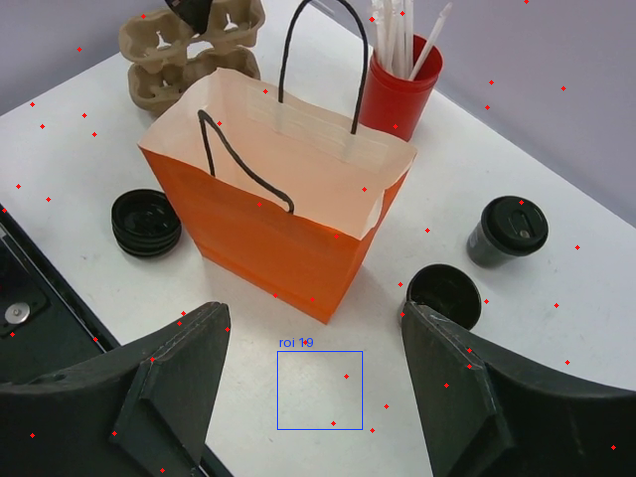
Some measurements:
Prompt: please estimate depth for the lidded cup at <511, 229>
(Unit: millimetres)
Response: 513 mm

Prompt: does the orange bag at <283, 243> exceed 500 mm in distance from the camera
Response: no

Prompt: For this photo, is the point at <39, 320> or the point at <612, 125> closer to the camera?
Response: the point at <39, 320>

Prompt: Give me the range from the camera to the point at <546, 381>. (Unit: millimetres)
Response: 64 mm

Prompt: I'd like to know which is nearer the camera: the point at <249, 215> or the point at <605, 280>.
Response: the point at <249, 215>

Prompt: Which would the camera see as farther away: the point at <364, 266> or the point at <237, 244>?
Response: the point at <364, 266>

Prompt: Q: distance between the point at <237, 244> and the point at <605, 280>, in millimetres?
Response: 571 mm

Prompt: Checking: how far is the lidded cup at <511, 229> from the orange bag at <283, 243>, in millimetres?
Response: 318 mm

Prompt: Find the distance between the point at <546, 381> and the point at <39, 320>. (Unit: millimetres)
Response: 610 mm

